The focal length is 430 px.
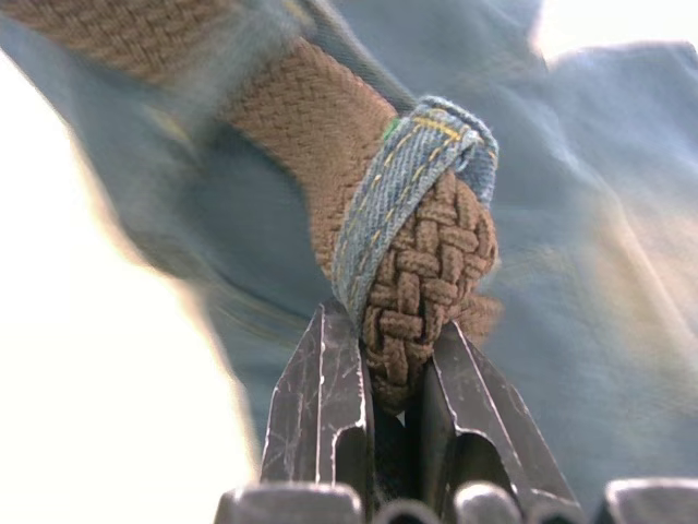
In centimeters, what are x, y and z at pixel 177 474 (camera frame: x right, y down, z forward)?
(-5.3, 6.4, 13.0)

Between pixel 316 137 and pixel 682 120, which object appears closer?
pixel 316 137

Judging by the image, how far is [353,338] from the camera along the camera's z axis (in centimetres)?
6.6

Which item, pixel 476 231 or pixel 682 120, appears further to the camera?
pixel 682 120

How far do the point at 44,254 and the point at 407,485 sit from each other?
0.14 m

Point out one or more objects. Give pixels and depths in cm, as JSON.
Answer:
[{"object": "belt", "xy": [421, 296], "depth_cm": 6.6}]

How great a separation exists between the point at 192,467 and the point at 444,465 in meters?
0.10

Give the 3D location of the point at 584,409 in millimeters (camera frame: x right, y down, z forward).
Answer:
(75, 47, 137)

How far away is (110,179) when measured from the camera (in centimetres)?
11.4

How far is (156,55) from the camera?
106mm

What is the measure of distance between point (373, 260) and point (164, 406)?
4.05 inches

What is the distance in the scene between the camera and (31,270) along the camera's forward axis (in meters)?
0.14

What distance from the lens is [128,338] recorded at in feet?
0.45

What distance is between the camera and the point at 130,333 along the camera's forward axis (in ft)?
0.46

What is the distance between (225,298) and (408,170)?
0.208 feet

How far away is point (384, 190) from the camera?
69 mm

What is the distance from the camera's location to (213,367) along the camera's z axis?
142 millimetres
